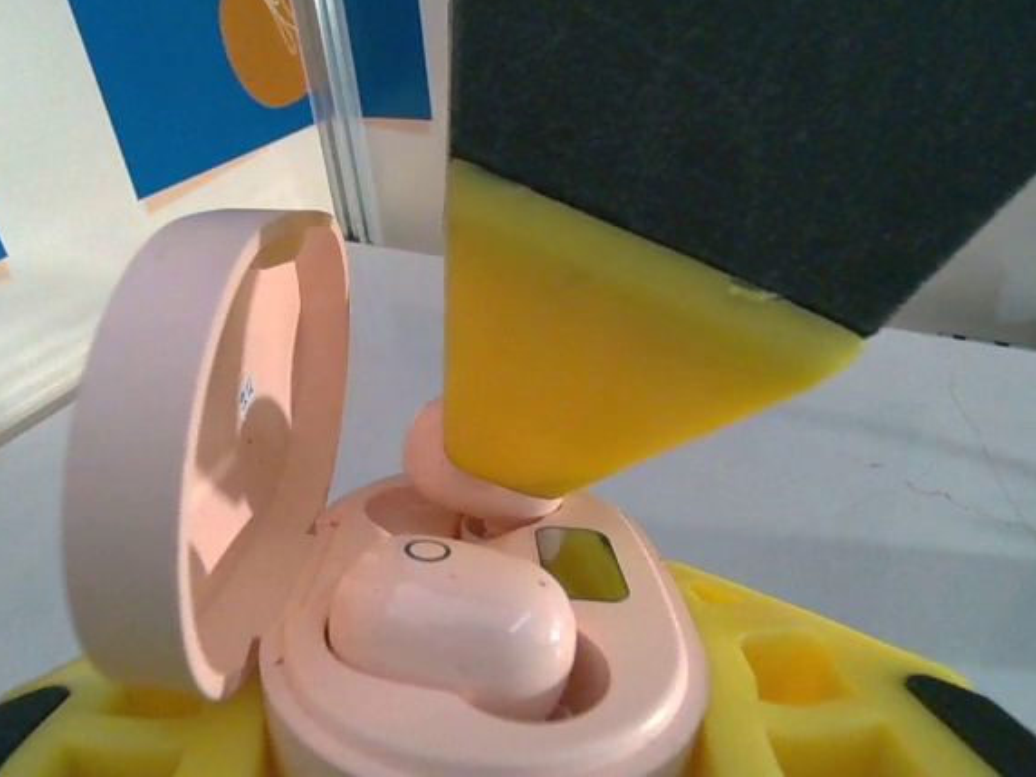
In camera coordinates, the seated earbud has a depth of 5.6cm.
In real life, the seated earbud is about 2.0cm long.
